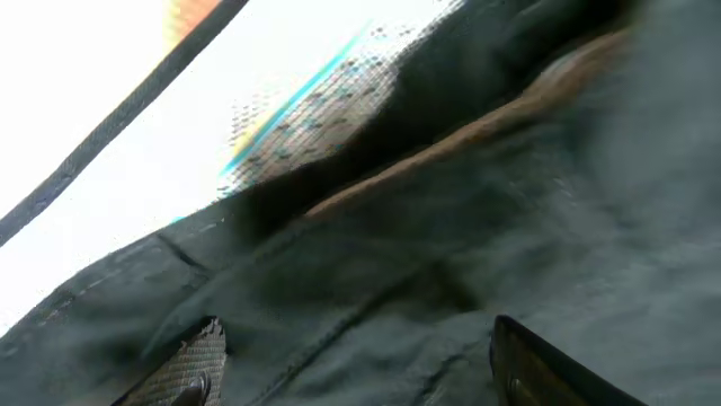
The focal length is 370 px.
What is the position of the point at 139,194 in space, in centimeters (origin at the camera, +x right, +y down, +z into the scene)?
(-5.1, -0.2, 8.4)

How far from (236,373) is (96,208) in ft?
0.220

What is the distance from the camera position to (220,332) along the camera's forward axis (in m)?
0.096

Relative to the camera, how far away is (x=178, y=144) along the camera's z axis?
0.082m

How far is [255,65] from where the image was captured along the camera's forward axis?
8.1 cm

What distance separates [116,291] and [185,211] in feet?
0.092

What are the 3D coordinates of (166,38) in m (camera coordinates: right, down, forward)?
(-0.039, -0.033, 0.073)

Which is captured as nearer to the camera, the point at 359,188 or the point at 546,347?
the point at 546,347

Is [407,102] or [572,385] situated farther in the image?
[407,102]

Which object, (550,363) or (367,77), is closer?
(550,363)

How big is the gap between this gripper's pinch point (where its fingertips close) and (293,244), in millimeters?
30

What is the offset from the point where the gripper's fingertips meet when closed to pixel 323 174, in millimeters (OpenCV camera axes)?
(-9, -42, 2)

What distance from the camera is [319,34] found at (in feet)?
0.272

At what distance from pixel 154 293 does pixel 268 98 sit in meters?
0.060

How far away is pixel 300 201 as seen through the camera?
0.325 feet

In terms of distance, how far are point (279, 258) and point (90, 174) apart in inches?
1.93

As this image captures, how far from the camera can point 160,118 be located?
3.10 inches

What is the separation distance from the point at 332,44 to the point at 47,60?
56 mm

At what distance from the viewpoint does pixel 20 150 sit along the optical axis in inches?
2.82

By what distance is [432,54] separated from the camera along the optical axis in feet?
0.305

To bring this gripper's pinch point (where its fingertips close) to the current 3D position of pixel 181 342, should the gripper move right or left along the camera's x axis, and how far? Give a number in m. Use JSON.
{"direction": "left", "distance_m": 0.037}

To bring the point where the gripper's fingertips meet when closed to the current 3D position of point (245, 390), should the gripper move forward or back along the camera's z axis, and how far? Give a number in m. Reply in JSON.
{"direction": "forward", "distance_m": 0.026}

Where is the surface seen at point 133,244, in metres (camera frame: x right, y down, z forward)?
(-0.056, 0.010, 0.088)

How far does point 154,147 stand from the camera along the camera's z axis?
8.1 cm
